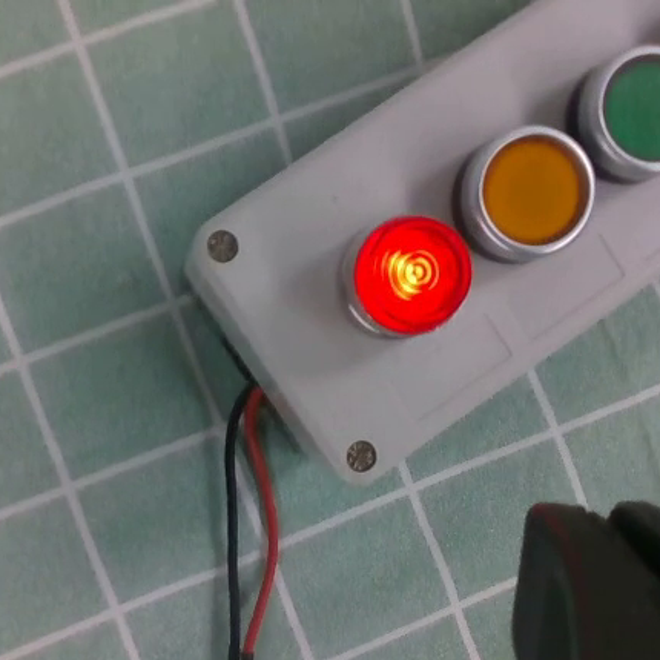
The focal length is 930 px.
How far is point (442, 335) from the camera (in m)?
0.215
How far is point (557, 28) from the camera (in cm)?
21.8
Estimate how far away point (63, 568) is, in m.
0.270
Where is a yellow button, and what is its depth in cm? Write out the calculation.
Location: (534, 192)
Endpoints: (510, 143), (558, 238)
Span in pixels = √((558 - 510)² + (238 - 143)²) = 106 px
True span ≈ 2.3 cm
Depth = focal length × true span / span in pixels = 930 × 2.3 / 106 = 20.2 cm
